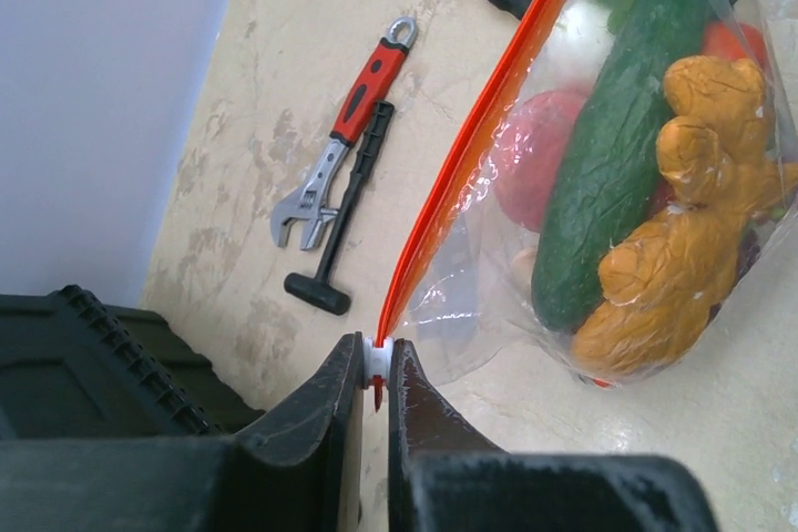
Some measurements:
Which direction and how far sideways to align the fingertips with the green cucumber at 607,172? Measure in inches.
right by 3.5 inches
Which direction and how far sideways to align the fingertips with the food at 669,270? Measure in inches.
right by 4.4 inches
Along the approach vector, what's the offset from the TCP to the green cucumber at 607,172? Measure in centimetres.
7.5 centimetres
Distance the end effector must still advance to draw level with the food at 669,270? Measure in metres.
0.043 metres
